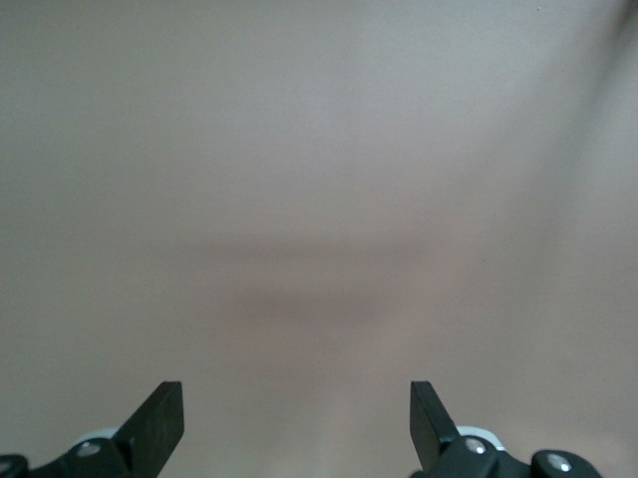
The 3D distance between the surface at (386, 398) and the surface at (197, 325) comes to 0.344 meters.
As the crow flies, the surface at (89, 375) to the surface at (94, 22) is 0.551 meters.
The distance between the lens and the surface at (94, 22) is 0.542 meters.
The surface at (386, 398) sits 0.665 meters from the camera.
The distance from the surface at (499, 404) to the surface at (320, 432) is 0.319 meters.
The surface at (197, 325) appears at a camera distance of 0.632 meters.
